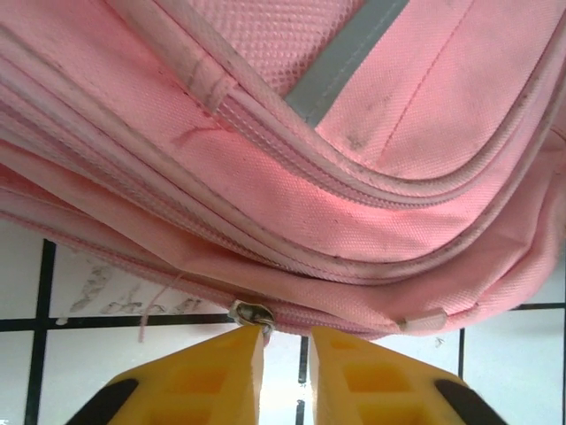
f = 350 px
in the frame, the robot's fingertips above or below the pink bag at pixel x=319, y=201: Below.
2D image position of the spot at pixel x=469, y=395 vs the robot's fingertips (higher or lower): Lower.
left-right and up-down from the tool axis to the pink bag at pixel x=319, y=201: 0.01 metres right; 0.04 metres up.
